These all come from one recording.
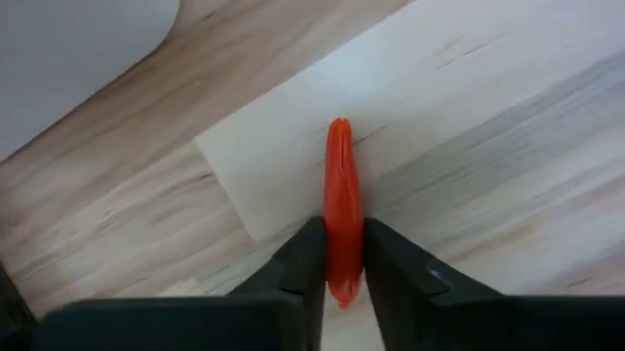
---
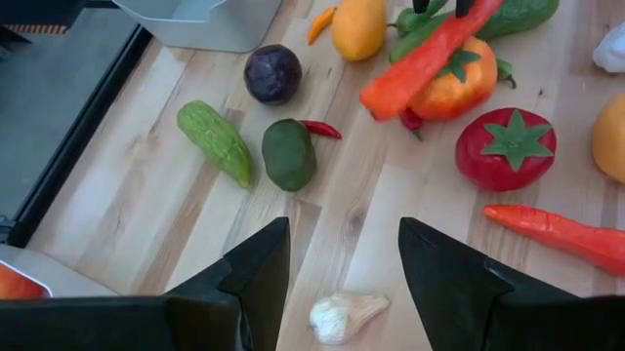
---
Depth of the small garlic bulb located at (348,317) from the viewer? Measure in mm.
241
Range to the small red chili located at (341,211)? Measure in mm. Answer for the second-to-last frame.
99
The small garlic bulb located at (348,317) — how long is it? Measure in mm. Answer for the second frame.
63
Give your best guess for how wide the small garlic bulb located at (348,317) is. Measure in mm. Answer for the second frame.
31
